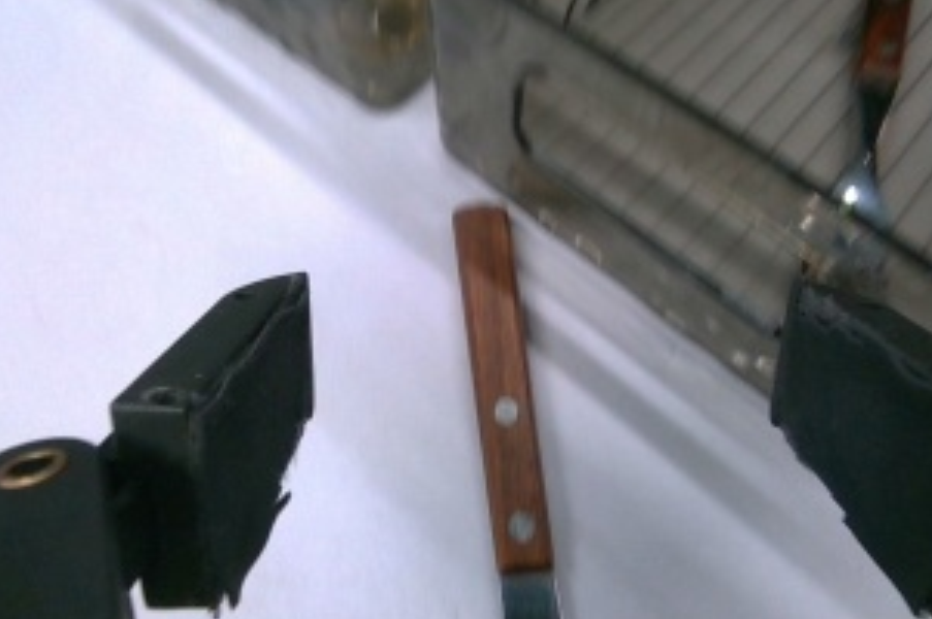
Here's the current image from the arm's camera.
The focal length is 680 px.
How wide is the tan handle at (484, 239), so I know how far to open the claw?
About 1.3 centimetres across.
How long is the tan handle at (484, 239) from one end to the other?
I make the tan handle at (484, 239) about 9.4 centimetres.
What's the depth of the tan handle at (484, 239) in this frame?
18.6 centimetres from the camera.
